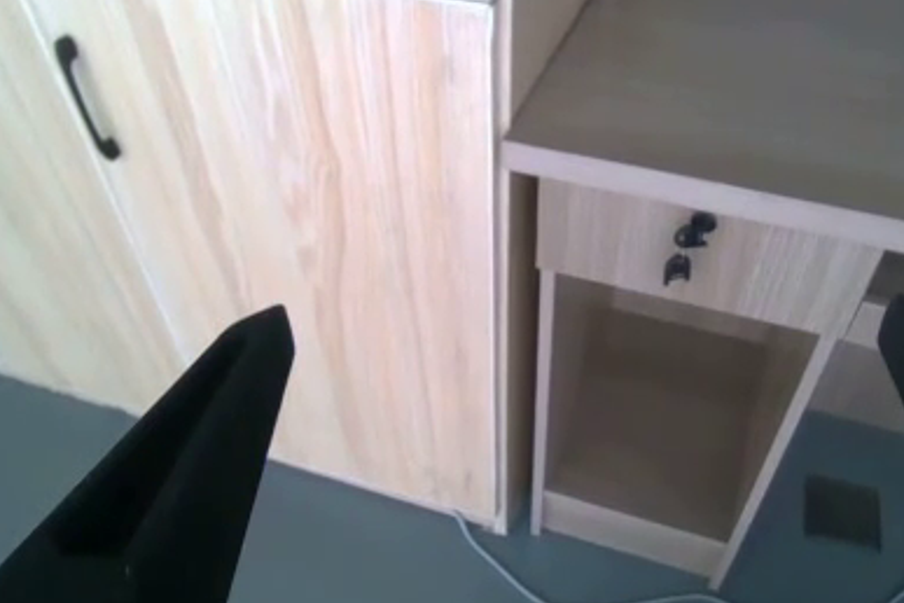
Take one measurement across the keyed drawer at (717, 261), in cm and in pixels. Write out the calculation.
Real span ~ 27.2 cm
Opposite edges: (541, 222), (862, 294)
Apparent span = sqrt((862 - 541)**2 + (294 - 222)**2) = 329 px
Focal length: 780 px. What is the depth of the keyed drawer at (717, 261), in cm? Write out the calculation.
Distance from the camera = focal length * real span / apparent span = 780 * 27.2 / 329 = 64.5 cm
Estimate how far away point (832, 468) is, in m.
1.162
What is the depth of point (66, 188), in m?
0.816
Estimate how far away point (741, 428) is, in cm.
107.1
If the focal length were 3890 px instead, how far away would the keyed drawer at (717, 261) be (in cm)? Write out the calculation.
Distance from the camera = focal length * real span / apparent span = 3890 * 27.2 / 329 = 321.6 cm
